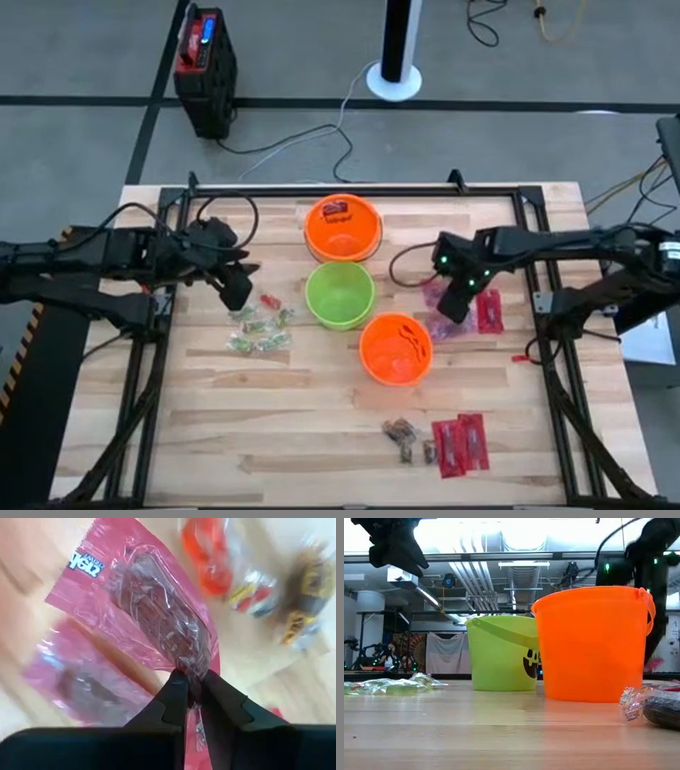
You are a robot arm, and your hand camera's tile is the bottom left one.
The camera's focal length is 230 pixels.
Input: Compare the depth of pixel (x=220, y=636) and pixel (x=179, y=651). Which is farther?
Output: pixel (x=220, y=636)
Input: How far away does pixel (x=191, y=622) sit from the point where this was shot? Report lengths in inches. Roughly is fine. Just the number.
Output: 4
Input: ok so pixel (x=210, y=712) and pixel (x=312, y=587), which one is further away from the camera in this shot
Output: pixel (x=312, y=587)
Input: Pixel (x=79, y=703) and pixel (x=323, y=582): which is further from the camera?
Output: pixel (x=79, y=703)
Input: Pixel (x=220, y=636) is how far from pixel (x=79, y=703)? Report lengths in inches. Roughly is fine. Just the number.
Output: 4
